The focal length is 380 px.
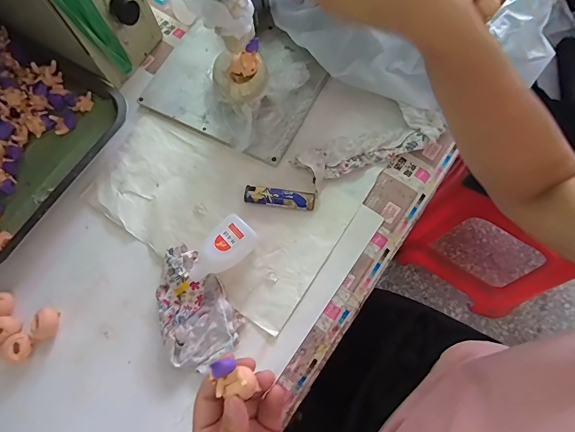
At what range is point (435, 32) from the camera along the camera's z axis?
9.43 inches

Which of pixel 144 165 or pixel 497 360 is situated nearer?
pixel 497 360

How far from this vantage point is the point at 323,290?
40.8 cm

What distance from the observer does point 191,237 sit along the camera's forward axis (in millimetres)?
431

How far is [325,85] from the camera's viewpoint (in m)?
0.48

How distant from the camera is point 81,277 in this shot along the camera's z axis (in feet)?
1.38

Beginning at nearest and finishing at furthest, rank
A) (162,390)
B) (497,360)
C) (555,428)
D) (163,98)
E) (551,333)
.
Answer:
(555,428) → (497,360) → (162,390) → (163,98) → (551,333)

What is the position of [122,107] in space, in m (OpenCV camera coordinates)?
(-0.199, -0.131, 0.460)

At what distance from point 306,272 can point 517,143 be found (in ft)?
0.75

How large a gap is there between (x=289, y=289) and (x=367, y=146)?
18.9 centimetres

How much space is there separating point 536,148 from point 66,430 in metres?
0.51

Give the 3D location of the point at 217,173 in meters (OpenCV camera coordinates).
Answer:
(-0.084, -0.051, 0.456)

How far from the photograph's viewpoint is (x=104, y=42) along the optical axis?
44.0 cm

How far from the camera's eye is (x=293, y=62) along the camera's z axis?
49.2cm

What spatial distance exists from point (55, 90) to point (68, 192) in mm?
135

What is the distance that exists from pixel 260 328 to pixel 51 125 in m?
0.35

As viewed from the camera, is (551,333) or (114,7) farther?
(551,333)

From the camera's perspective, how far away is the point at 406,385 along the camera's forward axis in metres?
0.45

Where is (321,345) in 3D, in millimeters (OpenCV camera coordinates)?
(35, 135, 397)

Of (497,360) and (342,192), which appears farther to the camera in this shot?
(342,192)

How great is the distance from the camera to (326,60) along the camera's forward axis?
1.493ft

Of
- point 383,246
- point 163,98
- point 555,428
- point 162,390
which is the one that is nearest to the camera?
point 555,428

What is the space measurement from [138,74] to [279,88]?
19.5 cm
